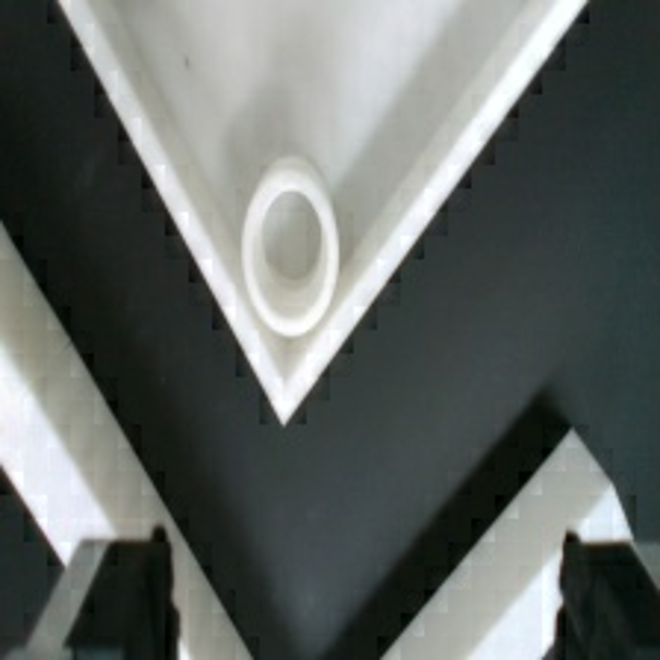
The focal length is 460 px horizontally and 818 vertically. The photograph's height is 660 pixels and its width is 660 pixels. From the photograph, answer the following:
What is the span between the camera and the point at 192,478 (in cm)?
19.6

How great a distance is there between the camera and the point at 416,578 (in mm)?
211

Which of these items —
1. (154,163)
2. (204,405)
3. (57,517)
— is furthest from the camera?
(204,405)

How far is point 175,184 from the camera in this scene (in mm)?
143

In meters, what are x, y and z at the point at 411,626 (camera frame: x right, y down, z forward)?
(0.034, 0.075, 0.207)

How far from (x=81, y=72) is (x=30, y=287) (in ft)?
0.163

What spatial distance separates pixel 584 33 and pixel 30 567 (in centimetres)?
25.9

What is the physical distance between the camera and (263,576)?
20.6cm

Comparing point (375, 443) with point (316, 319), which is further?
point (375, 443)

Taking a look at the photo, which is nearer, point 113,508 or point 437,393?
point 113,508

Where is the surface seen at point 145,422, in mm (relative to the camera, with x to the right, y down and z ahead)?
(-77, 23, 191)

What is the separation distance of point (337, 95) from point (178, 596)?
12.2cm

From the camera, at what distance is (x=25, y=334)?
0.547ft

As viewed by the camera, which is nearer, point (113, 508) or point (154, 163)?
point (154, 163)

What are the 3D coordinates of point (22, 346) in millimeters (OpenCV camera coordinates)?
(-110, 4, 163)

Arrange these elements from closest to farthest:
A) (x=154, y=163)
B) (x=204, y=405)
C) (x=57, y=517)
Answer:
(x=154, y=163)
(x=57, y=517)
(x=204, y=405)

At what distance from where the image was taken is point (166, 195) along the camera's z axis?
14.3 centimetres

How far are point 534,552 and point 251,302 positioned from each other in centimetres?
12.4

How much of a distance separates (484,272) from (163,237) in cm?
12.7

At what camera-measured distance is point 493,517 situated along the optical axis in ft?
0.681

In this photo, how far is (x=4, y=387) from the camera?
0.159 metres

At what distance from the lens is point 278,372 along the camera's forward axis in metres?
0.154

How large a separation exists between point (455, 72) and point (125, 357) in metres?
0.143
